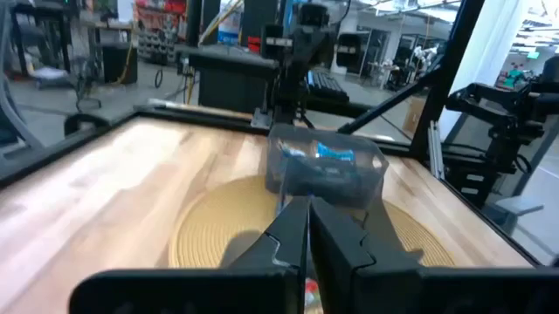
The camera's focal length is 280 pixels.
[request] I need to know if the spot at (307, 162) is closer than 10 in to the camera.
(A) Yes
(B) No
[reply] B
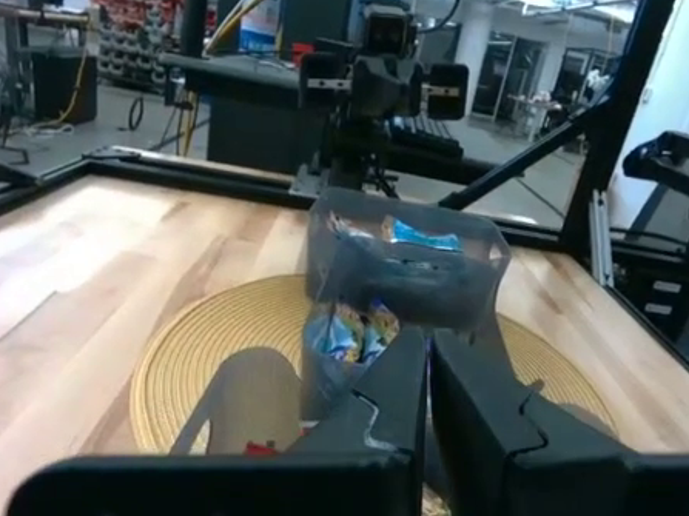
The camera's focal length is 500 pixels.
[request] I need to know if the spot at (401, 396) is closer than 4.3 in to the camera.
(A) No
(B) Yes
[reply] B
